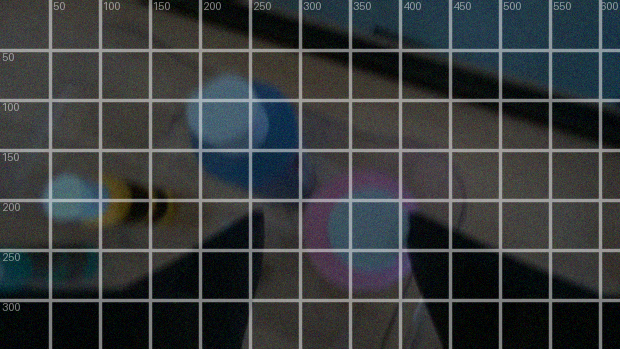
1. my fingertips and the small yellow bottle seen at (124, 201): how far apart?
17.2 cm.
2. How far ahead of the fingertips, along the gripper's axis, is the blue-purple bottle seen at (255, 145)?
3.0 cm.
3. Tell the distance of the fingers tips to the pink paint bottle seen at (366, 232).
1.2 cm.
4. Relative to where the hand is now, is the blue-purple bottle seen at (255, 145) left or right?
Left.
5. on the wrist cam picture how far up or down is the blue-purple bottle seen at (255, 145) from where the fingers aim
Up: 2.0 cm.
